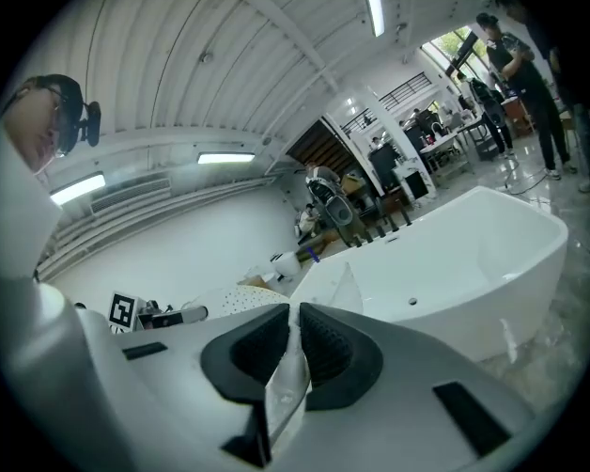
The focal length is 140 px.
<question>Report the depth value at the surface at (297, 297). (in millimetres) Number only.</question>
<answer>1014</answer>
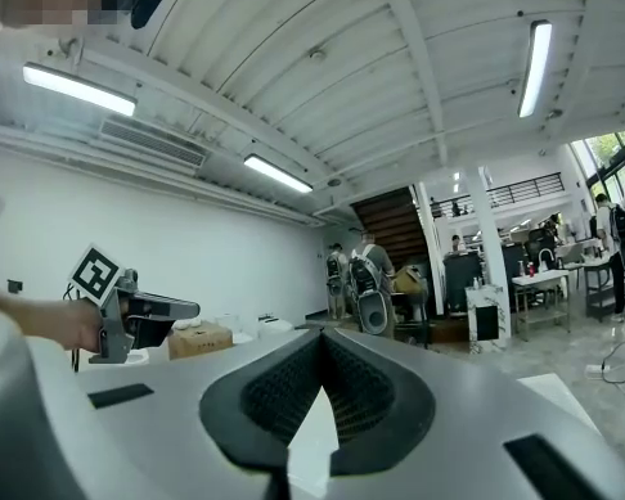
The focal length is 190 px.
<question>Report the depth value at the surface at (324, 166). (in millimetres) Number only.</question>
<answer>2894</answer>
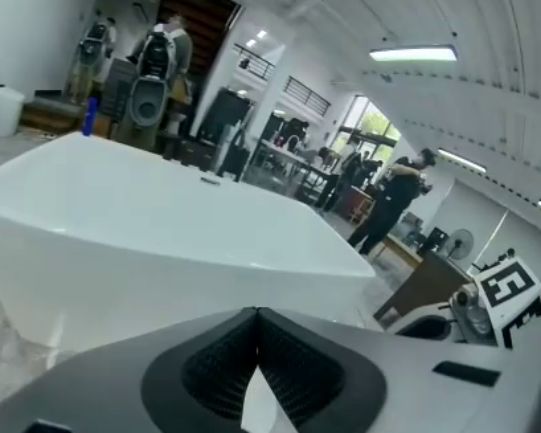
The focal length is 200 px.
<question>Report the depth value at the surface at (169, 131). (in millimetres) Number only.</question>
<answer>2874</answer>
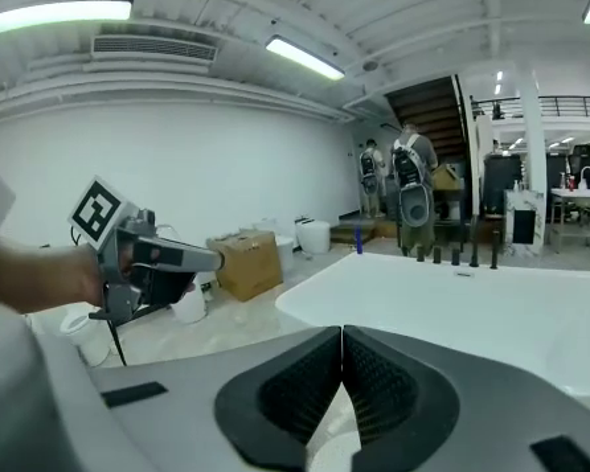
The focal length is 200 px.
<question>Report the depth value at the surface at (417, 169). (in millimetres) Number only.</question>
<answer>1832</answer>
